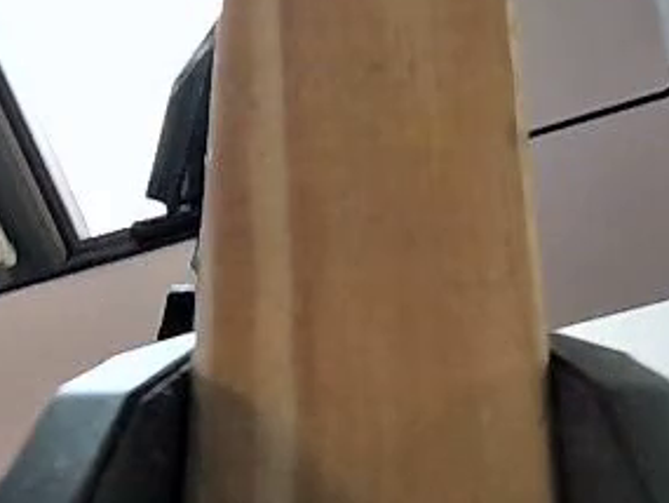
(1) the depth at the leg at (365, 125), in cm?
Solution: approx. 9.1 cm
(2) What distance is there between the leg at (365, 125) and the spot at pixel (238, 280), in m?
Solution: approx. 0.025 m
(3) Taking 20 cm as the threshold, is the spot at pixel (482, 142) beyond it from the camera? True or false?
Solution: false
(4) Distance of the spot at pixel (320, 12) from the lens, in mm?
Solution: approx. 97 mm
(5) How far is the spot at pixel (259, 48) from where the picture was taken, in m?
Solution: approx. 0.096 m
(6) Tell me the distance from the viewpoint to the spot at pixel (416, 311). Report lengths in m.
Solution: approx. 0.082 m
